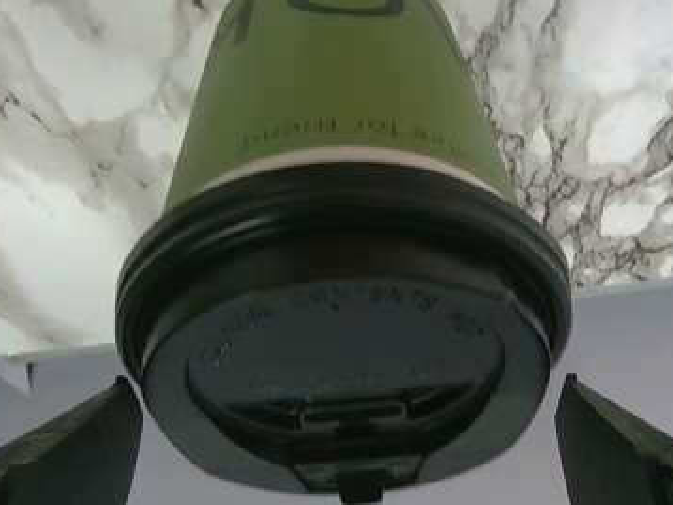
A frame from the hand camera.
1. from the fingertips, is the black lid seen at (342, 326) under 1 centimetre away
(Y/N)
N
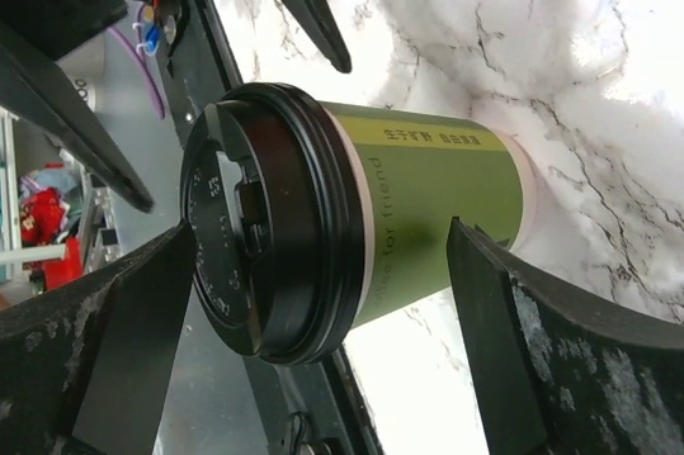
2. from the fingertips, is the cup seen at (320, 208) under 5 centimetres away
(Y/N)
Y
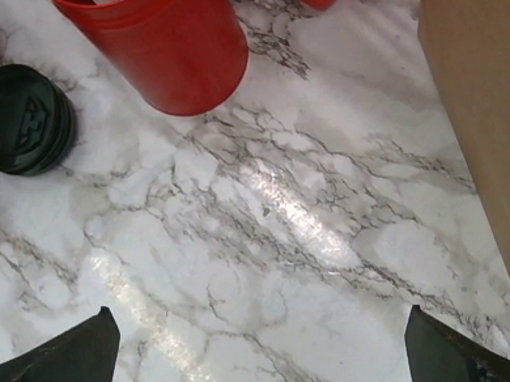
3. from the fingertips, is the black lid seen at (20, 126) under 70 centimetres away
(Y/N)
Y
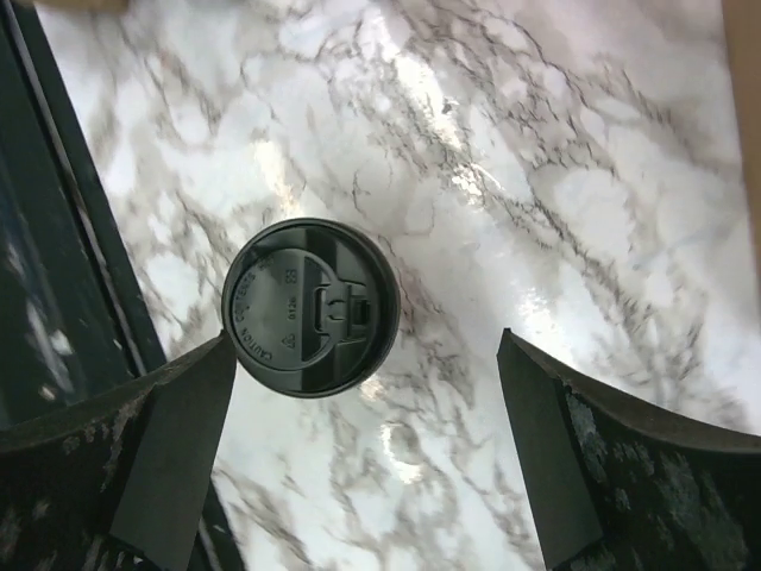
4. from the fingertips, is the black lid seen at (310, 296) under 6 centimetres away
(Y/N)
N
